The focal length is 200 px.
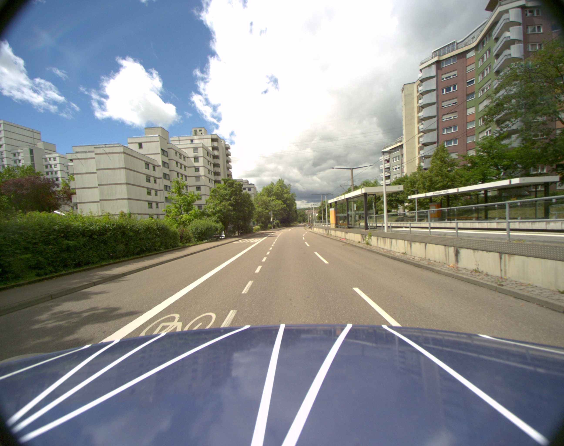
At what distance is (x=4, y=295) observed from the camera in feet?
17.0

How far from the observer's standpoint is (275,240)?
20.0 meters

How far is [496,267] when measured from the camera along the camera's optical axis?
4592 mm

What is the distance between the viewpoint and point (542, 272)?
3769 mm

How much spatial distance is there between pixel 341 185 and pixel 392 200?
16.4 metres

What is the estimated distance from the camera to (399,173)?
62.5 meters

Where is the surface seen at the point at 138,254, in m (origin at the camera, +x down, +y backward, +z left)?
(1.55, -10.46, 7.64)

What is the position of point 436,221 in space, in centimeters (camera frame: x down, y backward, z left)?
(-44, -2084, -1612)

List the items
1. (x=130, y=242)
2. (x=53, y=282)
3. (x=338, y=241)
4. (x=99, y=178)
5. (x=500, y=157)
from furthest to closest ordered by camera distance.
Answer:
(x=99, y=178) > (x=500, y=157) > (x=338, y=241) > (x=130, y=242) > (x=53, y=282)

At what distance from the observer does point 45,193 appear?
134 feet

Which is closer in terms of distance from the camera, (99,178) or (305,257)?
(305,257)

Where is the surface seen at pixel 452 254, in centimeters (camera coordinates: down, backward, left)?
(85, -580, -496)

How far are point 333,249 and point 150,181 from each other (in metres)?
45.0

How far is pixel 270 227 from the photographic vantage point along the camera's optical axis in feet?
181

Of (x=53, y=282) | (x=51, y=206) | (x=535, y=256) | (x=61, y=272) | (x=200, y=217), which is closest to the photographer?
(x=535, y=256)

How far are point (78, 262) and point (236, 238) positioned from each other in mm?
16399

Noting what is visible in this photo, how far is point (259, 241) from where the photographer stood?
1953 centimetres

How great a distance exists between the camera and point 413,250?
7.61 meters

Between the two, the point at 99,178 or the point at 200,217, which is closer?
the point at 200,217

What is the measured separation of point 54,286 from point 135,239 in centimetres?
418

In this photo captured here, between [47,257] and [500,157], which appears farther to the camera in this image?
[500,157]

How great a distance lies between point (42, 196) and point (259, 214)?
44.3 metres

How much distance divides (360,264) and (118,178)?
145 ft
